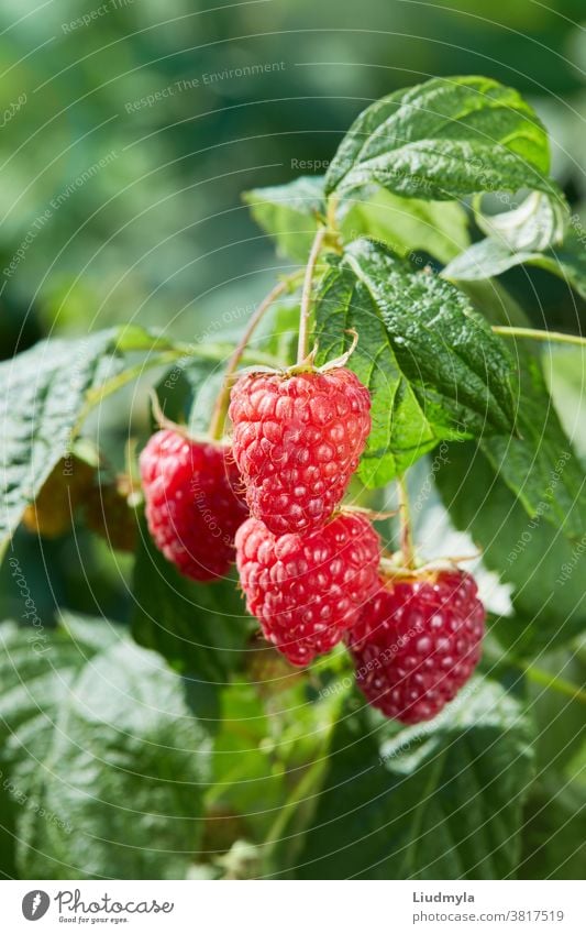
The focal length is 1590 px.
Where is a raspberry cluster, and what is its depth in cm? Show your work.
Location: (309, 541)
Edge pixels: (167, 429), (451, 696)
Apparent span = sqrt((451 - 167)**2 + (696 - 429)**2) = 390 px
Physical span ~ 6.0 cm
Depth = focal length * physical span / apparent span = 1590 * 6.0 / 390 = 24.5 cm
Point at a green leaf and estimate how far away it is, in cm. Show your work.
Location: (412, 358)
Edge pixels: (349, 248), (461, 437)
Apparent span = sqrt((461 - 349)**2 + (437 - 248)**2) = 220 px
Physical span ~ 3.3 cm
Depth = focal length * physical span / apparent span = 1590 * 3.3 / 220 = 23.9 cm
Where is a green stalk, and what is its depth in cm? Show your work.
Location: (308, 296)
Edge pixels: (298, 365), (320, 227)
Apparent span = sqrt((320 - 298)**2 + (365 - 227)**2) = 140 px
Physical span ~ 2.0 cm
Depth = focal length * physical span / apparent span = 1590 * 2.0 / 140 = 22.7 cm
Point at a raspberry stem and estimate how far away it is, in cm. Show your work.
Location: (238, 355)
Edge pixels: (209, 432), (297, 272)
Apparent span = sqrt((297 - 209)**2 + (432 - 272)**2) = 183 px
Physical span ~ 3.1 cm
Depth = focal length * physical span / apparent span = 1590 * 3.1 / 183 = 26.9 cm
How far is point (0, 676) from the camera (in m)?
0.347
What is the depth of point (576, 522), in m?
0.263
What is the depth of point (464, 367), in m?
0.232
